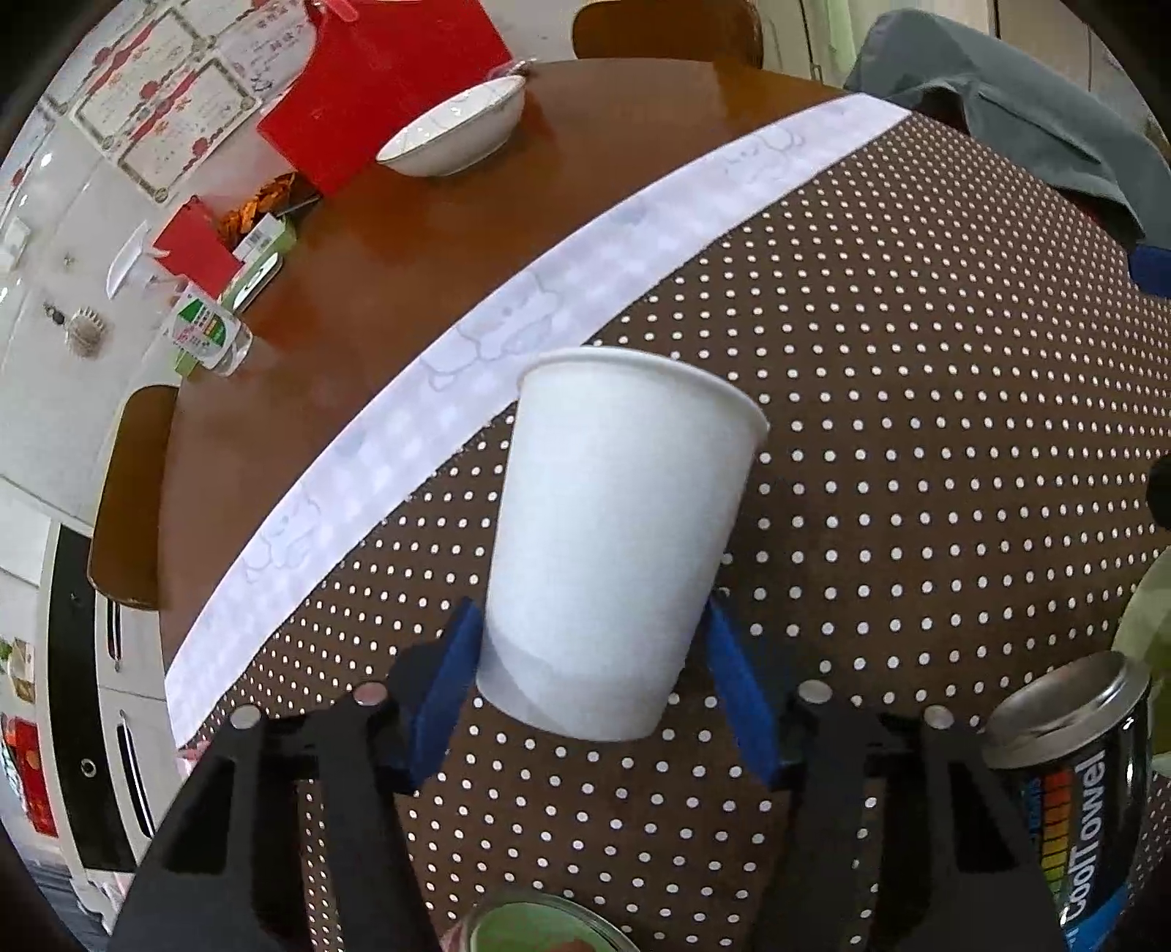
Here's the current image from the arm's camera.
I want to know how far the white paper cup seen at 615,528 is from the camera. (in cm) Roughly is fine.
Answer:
9 cm.
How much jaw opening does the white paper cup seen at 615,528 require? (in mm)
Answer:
56 mm.
